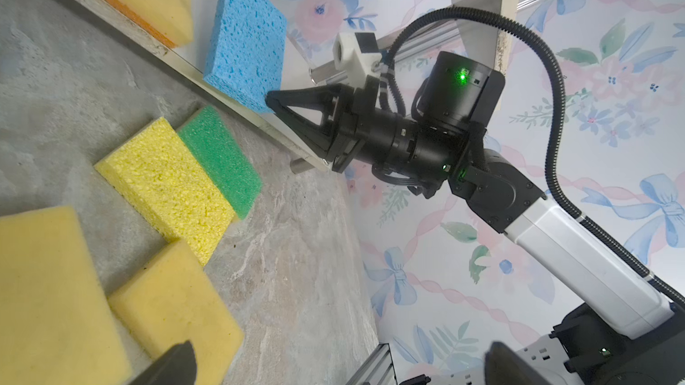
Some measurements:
Question: Sorting by position in the frame with the lowest in the image listed first, which of the blue sponge at column 248, row 35 or the pale yellow sponge at column 152, row 170 comes first?
Answer: the pale yellow sponge

Question: Which way should the green sponge at column 212, row 145 slide to get farther from the centre of the photo, left or right?
Answer: left

Question: Which way, left or right, should the pale yellow sponge at column 152, row 170 be pushed, as seen from the camera, to bring it to the middle of the picture?
Answer: right

